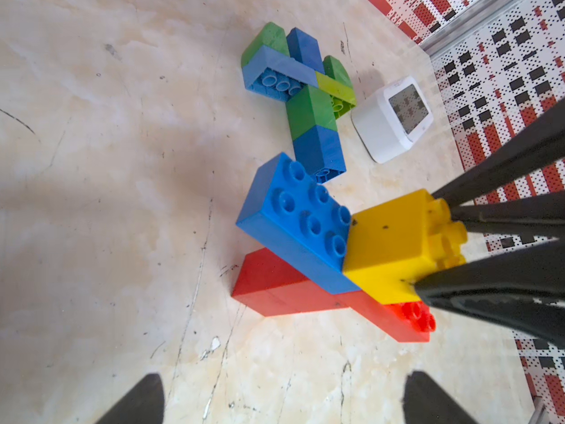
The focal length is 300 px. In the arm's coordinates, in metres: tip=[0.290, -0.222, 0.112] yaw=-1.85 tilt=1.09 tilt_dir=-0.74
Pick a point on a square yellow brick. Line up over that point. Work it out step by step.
Square yellow brick: at (406, 240)
Going straight down, the gripper lands at: (162, 384)
Offset right in the picture ≈ 0.038 m
Offset up in the picture ≈ 0.047 m
Picture right, in the arm's axes = (cos(yaw), sin(yaw)) = (cos(-1.85), sin(-1.85)) = (-0.276, -0.961)
Picture up, in the arm's axes = (-sin(yaw), cos(yaw)) = (0.961, -0.276)
Move = offset right * picture right + offset up * picture up = 0.038 * (-0.276, -0.961) + 0.047 * (0.961, -0.276) = (0.035, -0.049) m
Goal = tip + move = (0.290, -0.222) + (0.035, -0.049) = (0.325, -0.271) m
Length of the move = sqrt(0.035^2 + (-0.049)^2) = 0.060 m
Lined up already (within 0.02 m)? 0.060 >= 0.02, so no
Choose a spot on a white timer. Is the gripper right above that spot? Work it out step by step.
White timer: at (391, 118)
Going straight down, the gripper lands at: (162, 384)
Offset right in the picture ≈ 0.198 m
Offset up in the picture ≈ 0.253 m
Picture right, in the arm's axes = (cos(yaw), sin(yaw)) = (cos(-1.85), sin(-1.85)) = (-0.276, -0.961)
Picture up, in the arm's axes = (-sin(yaw), cos(yaw)) = (0.961, -0.276)
Move = offset right * picture right + offset up * picture up = 0.198 * (-0.276, -0.961) + 0.253 * (0.961, -0.276) = (0.188, -0.260) m
Goal = tip + move = (0.290, -0.222) + (0.188, -0.260) = (0.478, -0.482) m
Length of the move = sqrt(0.188^2 + (-0.260)^2) = 0.321 m
Lined up (within 0.02 m)? 0.321 >= 0.02, so no
